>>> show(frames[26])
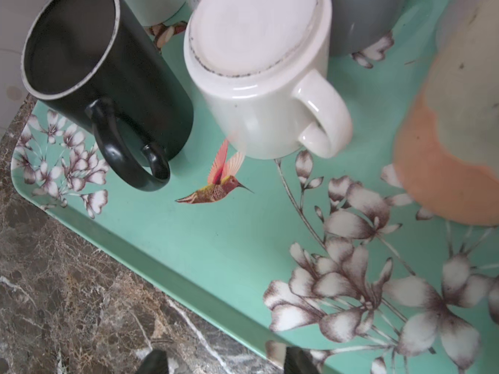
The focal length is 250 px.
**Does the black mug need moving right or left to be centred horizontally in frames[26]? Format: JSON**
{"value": "right"}

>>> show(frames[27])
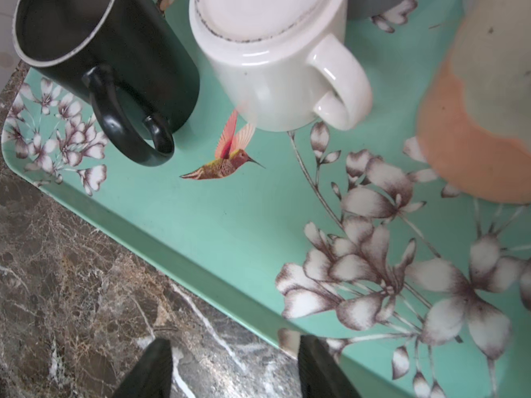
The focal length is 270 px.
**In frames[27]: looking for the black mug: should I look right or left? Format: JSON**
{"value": "left"}

